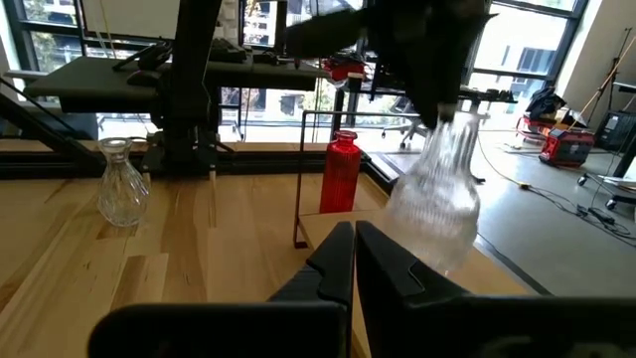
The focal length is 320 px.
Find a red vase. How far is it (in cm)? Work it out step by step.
Position in the image: (339, 178)
Edges: (325, 170), (357, 174)
Span in the image = sqrt((357 - 325)^2 + (174 - 170)^2) = 32 px
Real span: about 4.9 cm
Distance from the camera = focal length * real span / span in the image = 320 * 4.9 / 32 = 49.0 cm
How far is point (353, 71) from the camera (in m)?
2.620
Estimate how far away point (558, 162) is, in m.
3.732
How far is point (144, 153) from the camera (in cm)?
61.3
